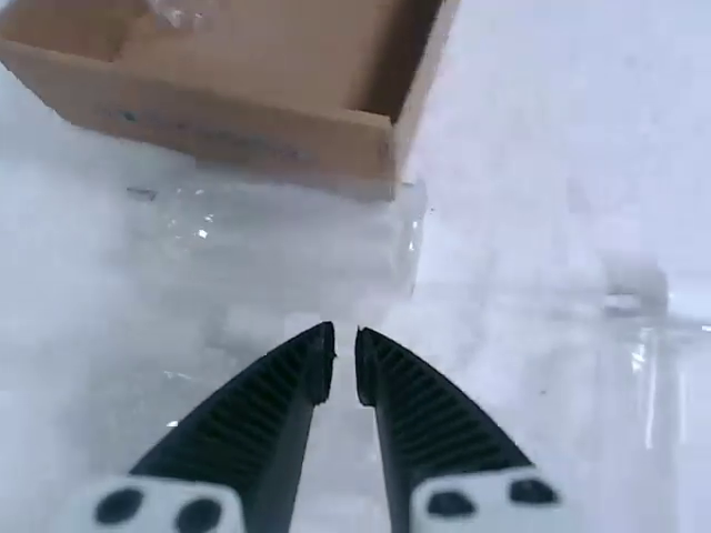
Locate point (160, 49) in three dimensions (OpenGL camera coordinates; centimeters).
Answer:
(-9.4, 9.9, -22.8)

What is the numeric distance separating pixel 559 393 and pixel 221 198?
14.4 centimetres

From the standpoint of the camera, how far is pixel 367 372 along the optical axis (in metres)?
0.123

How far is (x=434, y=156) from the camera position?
0.208 meters

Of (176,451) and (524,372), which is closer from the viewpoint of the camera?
(176,451)

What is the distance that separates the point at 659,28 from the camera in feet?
0.696

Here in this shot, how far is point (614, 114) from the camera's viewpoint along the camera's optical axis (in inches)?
7.97

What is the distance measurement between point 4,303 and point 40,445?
58 millimetres

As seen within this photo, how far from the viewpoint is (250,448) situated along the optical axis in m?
0.090

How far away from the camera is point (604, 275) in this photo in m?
0.184

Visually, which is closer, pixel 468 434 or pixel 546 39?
pixel 468 434

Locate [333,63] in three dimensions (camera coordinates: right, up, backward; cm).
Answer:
(-1.4, 8.6, -21.3)

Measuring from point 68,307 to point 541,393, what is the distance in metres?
0.177

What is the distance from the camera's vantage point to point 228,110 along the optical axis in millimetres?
160

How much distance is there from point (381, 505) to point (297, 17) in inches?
7.95

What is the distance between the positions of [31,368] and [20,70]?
10.8cm

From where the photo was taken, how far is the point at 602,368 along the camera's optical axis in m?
0.174

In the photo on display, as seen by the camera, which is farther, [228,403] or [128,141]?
[128,141]

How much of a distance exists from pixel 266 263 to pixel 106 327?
0.207 ft

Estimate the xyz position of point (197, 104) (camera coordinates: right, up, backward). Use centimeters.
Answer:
(-5.5, 5.2, -16.3)

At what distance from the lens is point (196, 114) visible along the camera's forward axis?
0.169 metres
